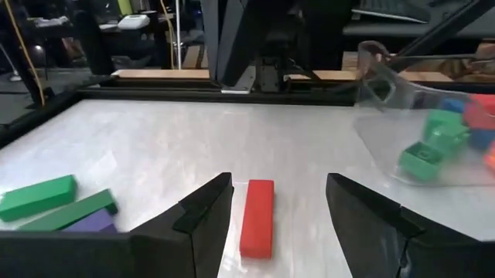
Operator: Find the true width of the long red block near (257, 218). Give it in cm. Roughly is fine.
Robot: ~3 centimeters
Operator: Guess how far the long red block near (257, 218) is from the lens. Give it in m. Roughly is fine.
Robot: ~0.22 meters
